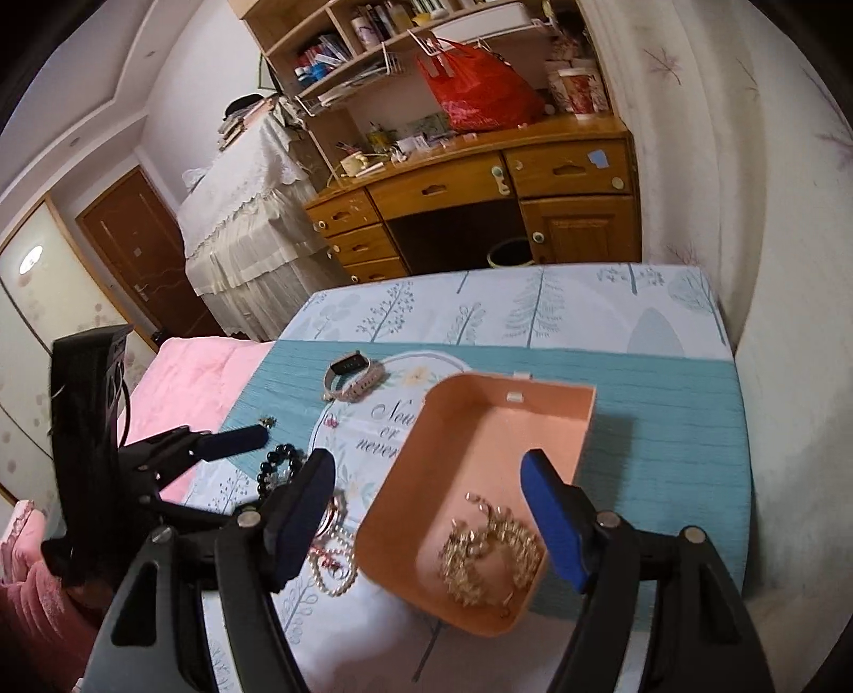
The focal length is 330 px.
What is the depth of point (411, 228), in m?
1.193
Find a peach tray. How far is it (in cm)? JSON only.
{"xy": [472, 434], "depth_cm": 27.8}
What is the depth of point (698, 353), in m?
0.227
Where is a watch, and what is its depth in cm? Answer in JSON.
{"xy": [371, 371], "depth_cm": 37.0}
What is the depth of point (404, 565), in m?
0.217
